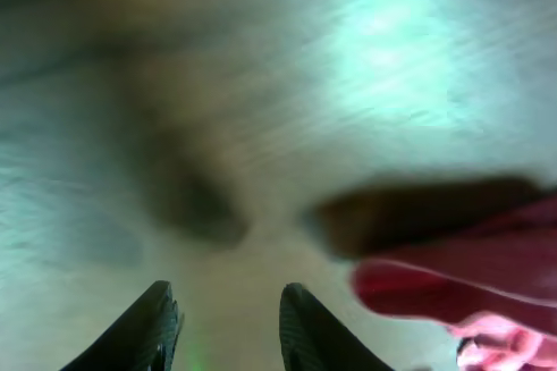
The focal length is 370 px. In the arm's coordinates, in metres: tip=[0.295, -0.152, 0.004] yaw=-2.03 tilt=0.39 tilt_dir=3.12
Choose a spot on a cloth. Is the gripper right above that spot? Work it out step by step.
Cloth: at (497, 281)
Going straight down, the gripper lands at: (217, 255)
Gap right in the image ≈ 0.064 m
Gap up in the image ≈ 0.011 m (as if seen from straight overhead; perspective puts the point's pixel below the landing spot)
Image right, in the arm's axes = (cos(yaw), sin(yaw)) = (cos(-2.03), sin(-2.03)) = (-0.443, -0.896)
Image up, in the arm's axes = (-sin(yaw), cos(yaw)) = (0.896, -0.443)
Move = gap right · image right + gap up · image up = 0.064 · (-0.443, -0.896) + 0.011 · (0.896, -0.443) = (-0.018, -0.062) m
New position = tip + move = (0.295, -0.152) + (-0.018, -0.062) = (0.277, -0.214) m
Length of the move = √((-0.018)² + (-0.062)²) = 0.065 m
Lined up (within 0.02 m)? 0.065 ≥ 0.02, so no
